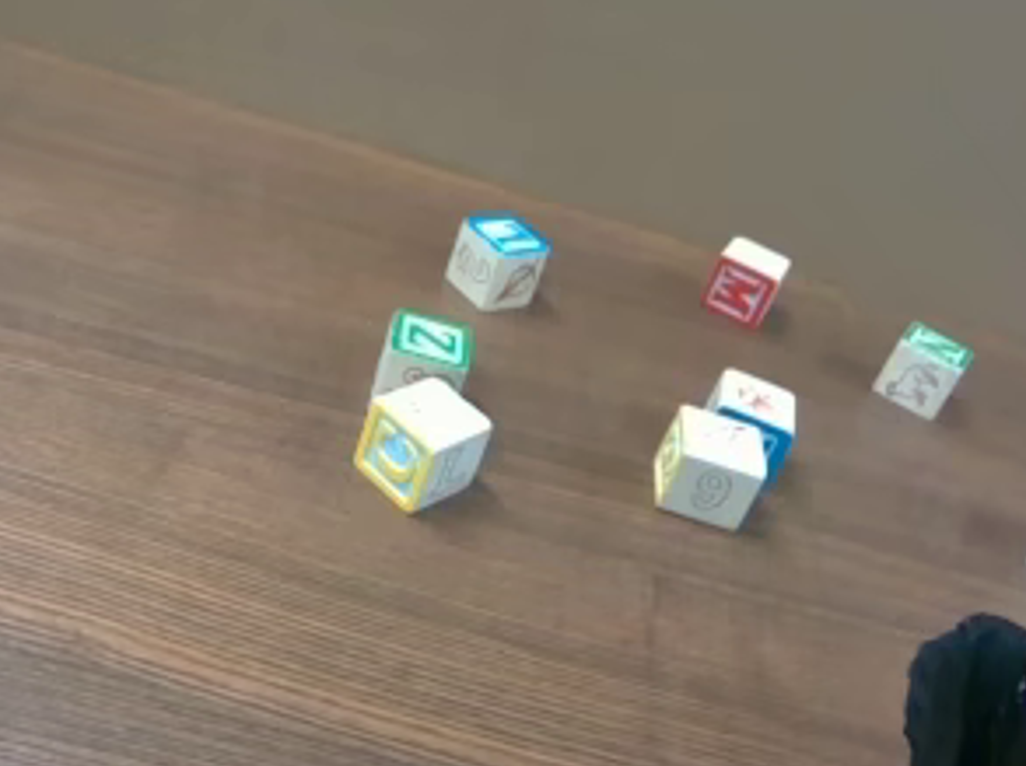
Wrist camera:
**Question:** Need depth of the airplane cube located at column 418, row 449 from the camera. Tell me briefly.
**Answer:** 36.8cm, roughly.

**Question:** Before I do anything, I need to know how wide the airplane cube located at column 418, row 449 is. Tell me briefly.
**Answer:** 4.2cm wide.

